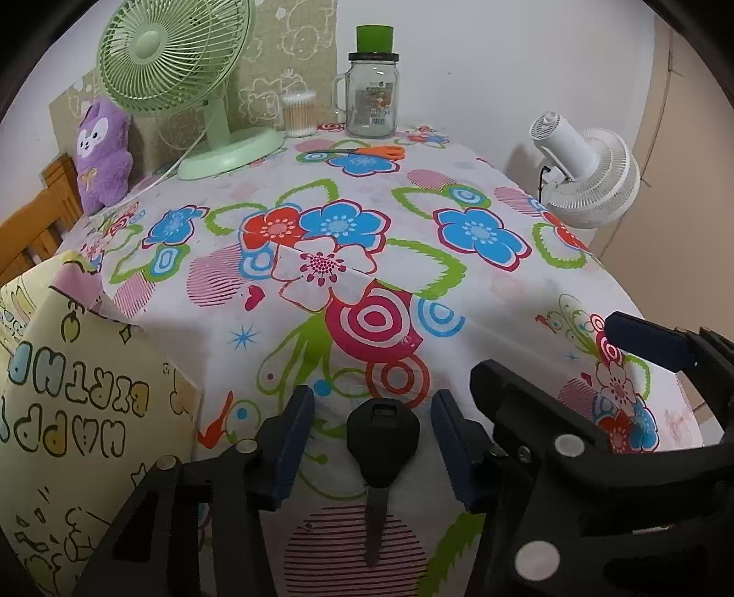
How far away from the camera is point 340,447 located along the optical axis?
0.372 ft

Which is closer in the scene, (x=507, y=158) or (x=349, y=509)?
(x=349, y=509)

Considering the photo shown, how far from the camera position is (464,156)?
1.078 ft

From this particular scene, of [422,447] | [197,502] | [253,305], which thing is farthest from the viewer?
[253,305]

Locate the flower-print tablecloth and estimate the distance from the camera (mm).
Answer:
[464, 294], 167 mm

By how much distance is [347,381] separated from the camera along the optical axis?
13.2 centimetres

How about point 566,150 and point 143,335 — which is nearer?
point 143,335

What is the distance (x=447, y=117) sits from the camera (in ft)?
1.555

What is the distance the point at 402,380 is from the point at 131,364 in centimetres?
11.6

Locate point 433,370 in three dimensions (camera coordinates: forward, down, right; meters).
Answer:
(0.136, 0.024, 0.032)

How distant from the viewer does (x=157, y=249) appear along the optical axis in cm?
20.0

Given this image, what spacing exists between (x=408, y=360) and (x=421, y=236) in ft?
0.345

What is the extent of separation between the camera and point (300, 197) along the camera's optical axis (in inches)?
9.44

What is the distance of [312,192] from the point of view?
24.4cm

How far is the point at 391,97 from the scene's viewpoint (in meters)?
0.311

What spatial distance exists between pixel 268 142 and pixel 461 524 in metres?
0.454

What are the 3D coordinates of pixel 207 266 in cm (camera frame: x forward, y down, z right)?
(18.2, -4.0, -12.0)

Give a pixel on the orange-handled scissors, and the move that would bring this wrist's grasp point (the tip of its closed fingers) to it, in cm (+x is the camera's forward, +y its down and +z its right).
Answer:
(367, 150), offset (18.8, -25.5, -0.2)

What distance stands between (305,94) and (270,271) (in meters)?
0.361
